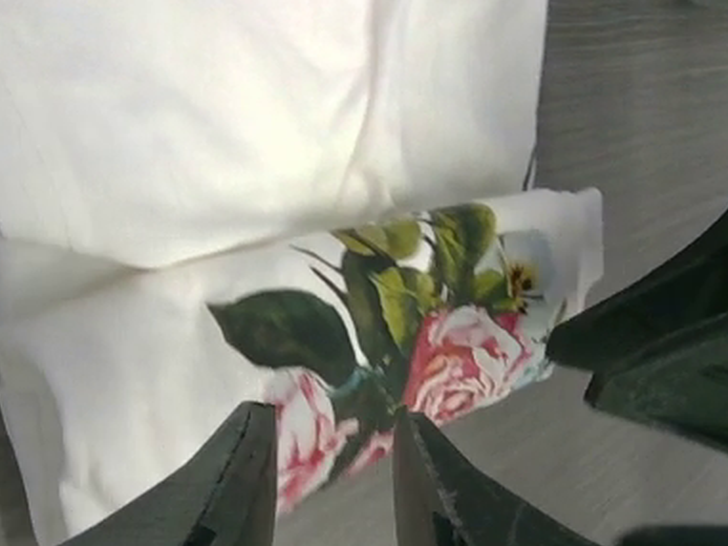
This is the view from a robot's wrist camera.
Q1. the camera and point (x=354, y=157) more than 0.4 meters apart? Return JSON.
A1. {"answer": false}

